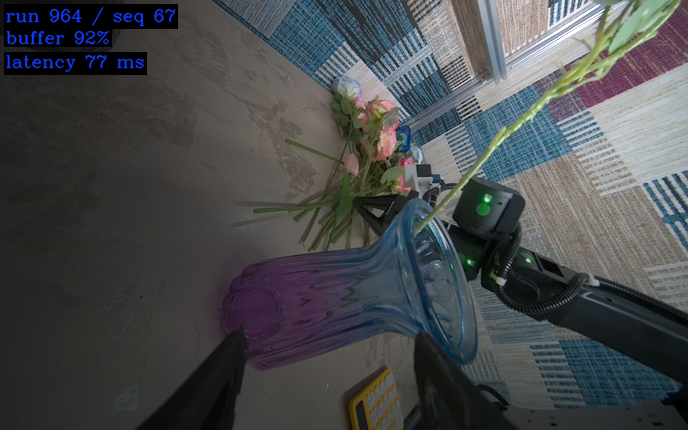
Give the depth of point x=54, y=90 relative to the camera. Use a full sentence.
The estimated depth of point x=54, y=90 from the camera is 215 mm.
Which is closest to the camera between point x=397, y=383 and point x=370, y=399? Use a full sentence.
Of point x=397, y=383 and point x=370, y=399, the shallower in depth is point x=370, y=399.
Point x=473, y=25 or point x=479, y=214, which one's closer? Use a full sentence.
Between point x=479, y=214 and point x=473, y=25, the one more in the foreground is point x=479, y=214.
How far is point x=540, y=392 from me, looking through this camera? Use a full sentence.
Point x=540, y=392 has a depth from the camera of 590 mm.
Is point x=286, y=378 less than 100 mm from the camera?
No
